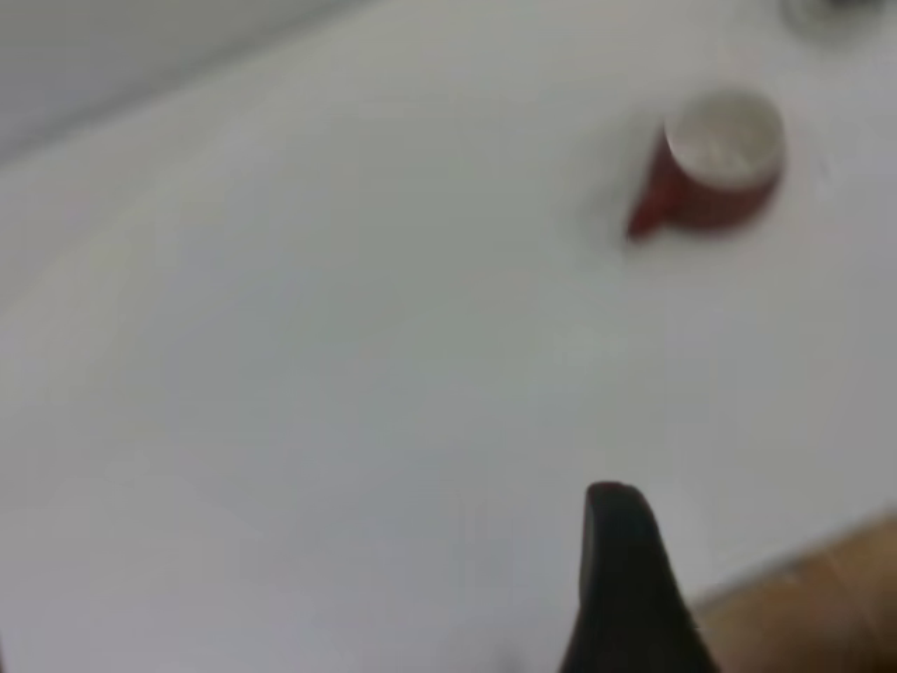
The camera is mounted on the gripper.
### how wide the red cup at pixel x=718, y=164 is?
0.092 meters

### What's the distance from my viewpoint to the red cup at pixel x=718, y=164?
0.599 meters

